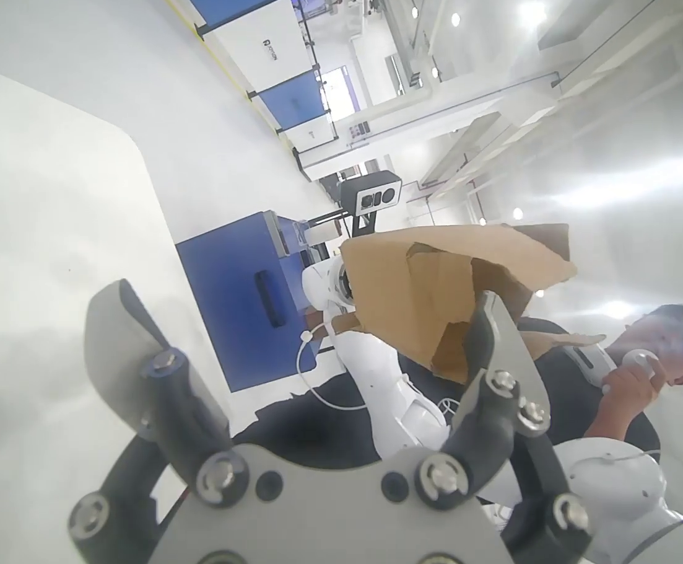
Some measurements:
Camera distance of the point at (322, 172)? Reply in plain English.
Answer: Looking through the camera, the point at (322, 172) is about 6.69 m away.
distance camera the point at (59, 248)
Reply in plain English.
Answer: The point at (59, 248) has a depth from the camera of 0.34 m.
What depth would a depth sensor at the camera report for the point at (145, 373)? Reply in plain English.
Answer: Measured from the camera, the point at (145, 373) is 0.07 m away.
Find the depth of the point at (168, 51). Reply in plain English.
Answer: The distance from the camera to the point at (168, 51) is 2.23 m.
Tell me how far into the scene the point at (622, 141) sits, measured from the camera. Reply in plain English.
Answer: From the lens, the point at (622, 141) is about 4.32 m away.
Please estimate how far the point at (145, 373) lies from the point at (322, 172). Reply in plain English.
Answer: Measured in 3D, the distance from the point at (145, 373) to the point at (322, 172) is 7.08 m.
